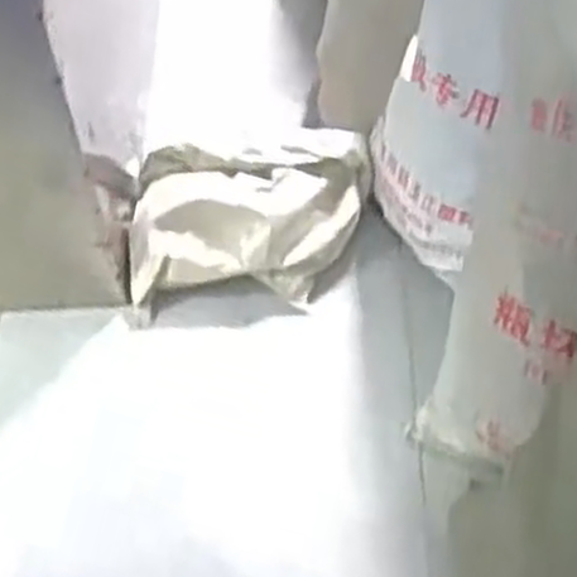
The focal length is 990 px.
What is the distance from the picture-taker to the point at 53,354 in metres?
1.784

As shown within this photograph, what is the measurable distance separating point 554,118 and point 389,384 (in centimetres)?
68.8

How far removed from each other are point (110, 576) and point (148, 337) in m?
0.439

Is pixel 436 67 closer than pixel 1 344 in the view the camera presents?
Yes

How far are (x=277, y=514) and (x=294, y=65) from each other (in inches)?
46.26

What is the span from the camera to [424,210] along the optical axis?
170.2 centimetres

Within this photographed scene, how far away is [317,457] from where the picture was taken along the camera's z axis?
5.593 feet

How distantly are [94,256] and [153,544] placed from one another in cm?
53.6

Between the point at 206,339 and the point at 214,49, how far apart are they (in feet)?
2.798

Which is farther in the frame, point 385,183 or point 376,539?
point 385,183

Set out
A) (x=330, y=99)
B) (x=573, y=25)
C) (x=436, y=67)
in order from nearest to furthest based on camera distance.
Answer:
1. (x=573, y=25)
2. (x=436, y=67)
3. (x=330, y=99)

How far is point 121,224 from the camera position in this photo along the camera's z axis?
1.886 metres

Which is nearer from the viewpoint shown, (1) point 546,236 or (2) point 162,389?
(1) point 546,236

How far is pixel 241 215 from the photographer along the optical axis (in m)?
1.812

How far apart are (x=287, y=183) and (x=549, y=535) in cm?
87.7

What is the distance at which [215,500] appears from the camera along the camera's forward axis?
1.656 m

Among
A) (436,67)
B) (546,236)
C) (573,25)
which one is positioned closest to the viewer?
(573,25)

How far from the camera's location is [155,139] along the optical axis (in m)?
2.107

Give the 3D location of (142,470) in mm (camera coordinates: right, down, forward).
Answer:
(-250, 310, 1676)

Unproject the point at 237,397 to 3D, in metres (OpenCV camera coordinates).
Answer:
(-0.091, 0.196, 1.778)

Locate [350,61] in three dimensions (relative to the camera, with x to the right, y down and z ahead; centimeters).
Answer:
(11.7, -43.1, 189.2)

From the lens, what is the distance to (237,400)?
1.774 m

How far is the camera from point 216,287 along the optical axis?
1849 millimetres
